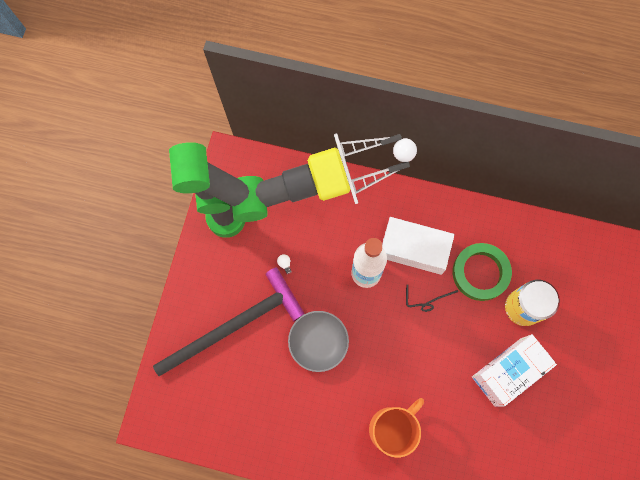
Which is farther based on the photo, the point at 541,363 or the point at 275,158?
the point at 275,158

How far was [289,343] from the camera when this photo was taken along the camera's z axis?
129.8cm

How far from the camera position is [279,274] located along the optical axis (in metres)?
1.337

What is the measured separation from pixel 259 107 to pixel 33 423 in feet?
3.843

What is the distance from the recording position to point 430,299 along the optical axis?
1.343m

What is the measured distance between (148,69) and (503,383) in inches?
61.49

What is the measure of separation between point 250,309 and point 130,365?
32.04 inches

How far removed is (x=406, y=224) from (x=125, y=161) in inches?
45.11

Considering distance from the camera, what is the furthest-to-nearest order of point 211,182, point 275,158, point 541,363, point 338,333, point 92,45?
1. point 92,45
2. point 275,158
3. point 338,333
4. point 541,363
5. point 211,182

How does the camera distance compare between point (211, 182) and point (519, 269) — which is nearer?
point (211, 182)

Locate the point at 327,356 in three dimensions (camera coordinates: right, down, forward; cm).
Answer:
(1.5, 22.7, 131.4)

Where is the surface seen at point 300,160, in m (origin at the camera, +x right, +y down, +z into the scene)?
(-0.041, -0.167, 1.418)

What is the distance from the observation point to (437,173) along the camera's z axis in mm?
1577

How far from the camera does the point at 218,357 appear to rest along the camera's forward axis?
4.334ft

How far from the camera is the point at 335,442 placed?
128.0cm

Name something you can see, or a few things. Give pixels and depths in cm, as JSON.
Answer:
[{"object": "mug", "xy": [396, 430], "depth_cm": 128.0}, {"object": "bottle", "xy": [369, 263], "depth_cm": 118.6}]

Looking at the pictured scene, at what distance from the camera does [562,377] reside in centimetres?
130.3

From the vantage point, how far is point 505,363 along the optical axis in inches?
48.48
